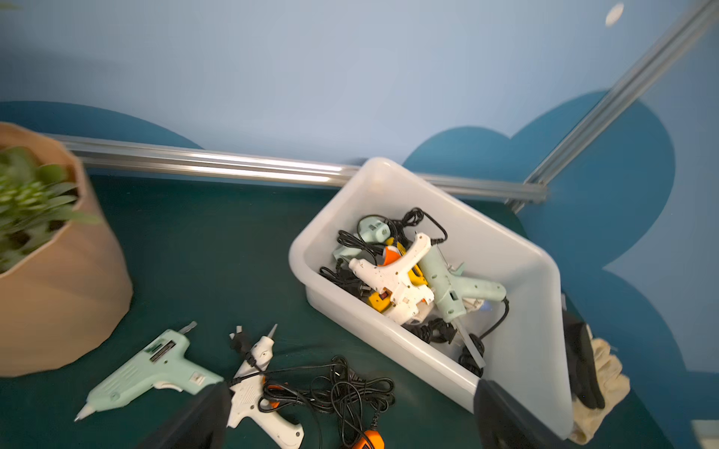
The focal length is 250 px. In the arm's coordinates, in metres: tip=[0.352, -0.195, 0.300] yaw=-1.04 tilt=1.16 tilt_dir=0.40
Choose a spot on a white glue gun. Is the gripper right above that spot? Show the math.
White glue gun: pixel (388, 278)
Where the gripper would land: (290, 432)
Offset right in the picture ≈ 0.111 m
Offset up in the picture ≈ 0.176 m
Picture right, in the arm's axes = (cos(yaw), sin(yaw)) = (cos(-1.04), sin(-1.04)) = (0.506, -0.862)
Picture up, in the arm's axes = (-sin(yaw), cos(yaw)) = (0.862, 0.506)
Move = offset right × picture right + offset up × picture up = 0.111 × (0.506, -0.862) + 0.176 × (0.862, 0.506) = (0.208, -0.007) m
Target = tip + move = (0.352, -0.195) + (0.208, -0.007) = (0.560, -0.202) m
Length of the move = √(0.208² + (-0.007)²) = 0.208 m
Lined up (within 0.02 m)? 0.208 ≥ 0.02, so no
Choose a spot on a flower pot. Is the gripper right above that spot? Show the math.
Flower pot: pixel (66, 292)
Where the gripper would land: (290, 432)
Offset right in the picture ≈ -0.213 m
Offset up in the picture ≈ 0.083 m
Picture right, in the arm's axes = (cos(yaw), sin(yaw)) = (cos(-1.04), sin(-1.04)) = (0.506, -0.862)
Picture up, in the arm's axes = (-sin(yaw), cos(yaw)) = (0.862, 0.506)
Move = offset right × picture right + offset up × picture up = -0.213 × (0.506, -0.862) + 0.083 × (0.862, 0.506) = (-0.036, 0.226) m
Target = tip + move = (0.352, -0.195) + (-0.036, 0.226) = (0.316, 0.031) m
Length of the move = √((-0.036)² + 0.226²) = 0.229 m
Lined up (within 0.02 m)? 0.229 ≥ 0.02, so no
